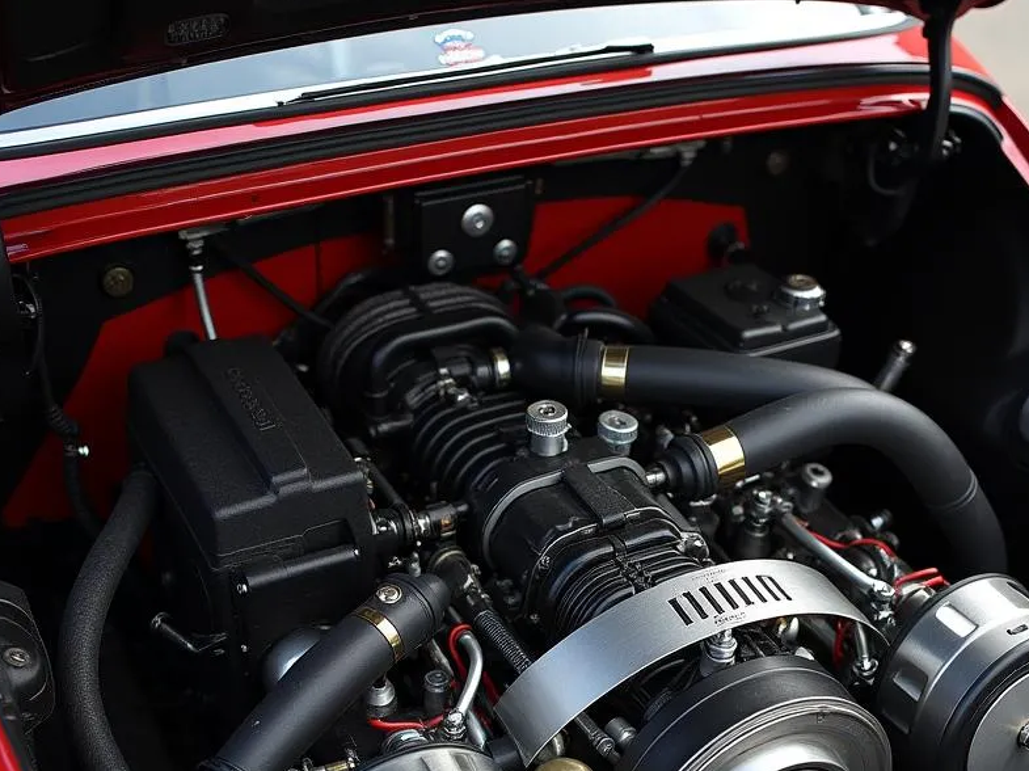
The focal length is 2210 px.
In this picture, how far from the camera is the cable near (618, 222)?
Roughly 2.41 metres.
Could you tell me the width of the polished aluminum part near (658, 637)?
Roughly 0.06 metres.
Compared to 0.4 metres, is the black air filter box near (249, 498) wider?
No.
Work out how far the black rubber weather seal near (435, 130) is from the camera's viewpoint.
Roughly 2.15 metres.
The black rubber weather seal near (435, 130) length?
Roughly 0.96 metres.
